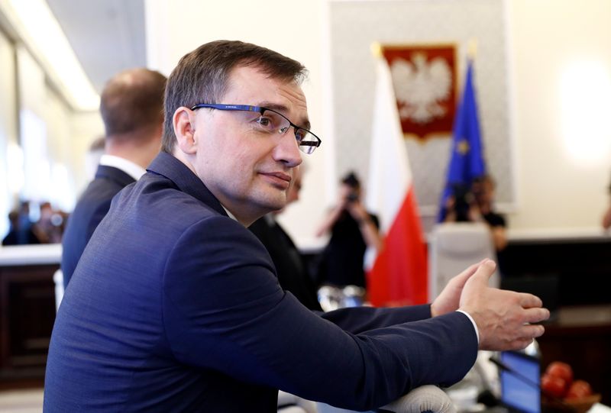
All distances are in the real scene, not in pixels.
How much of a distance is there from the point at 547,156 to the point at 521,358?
20.4 ft

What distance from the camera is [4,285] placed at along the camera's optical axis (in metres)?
5.36

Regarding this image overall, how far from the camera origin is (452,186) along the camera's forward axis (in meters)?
6.53

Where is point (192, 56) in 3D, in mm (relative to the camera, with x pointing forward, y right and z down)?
(1169, -189, -249)

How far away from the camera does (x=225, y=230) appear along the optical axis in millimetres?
934

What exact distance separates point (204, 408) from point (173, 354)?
94 mm

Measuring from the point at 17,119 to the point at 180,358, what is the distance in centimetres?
796

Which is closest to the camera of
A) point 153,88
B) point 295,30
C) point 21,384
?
point 153,88

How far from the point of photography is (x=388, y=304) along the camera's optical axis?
517 centimetres

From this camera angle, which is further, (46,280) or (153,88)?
(46,280)

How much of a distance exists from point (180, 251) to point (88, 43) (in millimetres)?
6987

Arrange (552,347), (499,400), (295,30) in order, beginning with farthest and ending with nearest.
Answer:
(295,30)
(552,347)
(499,400)

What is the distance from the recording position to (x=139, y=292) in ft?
3.07

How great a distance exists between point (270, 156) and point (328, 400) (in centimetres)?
39

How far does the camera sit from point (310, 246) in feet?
21.4

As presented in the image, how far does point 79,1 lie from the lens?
618 centimetres

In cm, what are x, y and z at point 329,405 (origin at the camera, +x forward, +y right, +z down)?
(108, 4, 31)

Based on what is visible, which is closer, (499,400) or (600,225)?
(499,400)

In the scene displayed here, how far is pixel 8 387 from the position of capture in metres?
5.25

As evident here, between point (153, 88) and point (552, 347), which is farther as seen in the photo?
point (552, 347)

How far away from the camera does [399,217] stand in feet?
18.5

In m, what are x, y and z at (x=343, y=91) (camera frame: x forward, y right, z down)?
(7.11, 0.38, -1.16)

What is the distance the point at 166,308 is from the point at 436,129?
259 inches
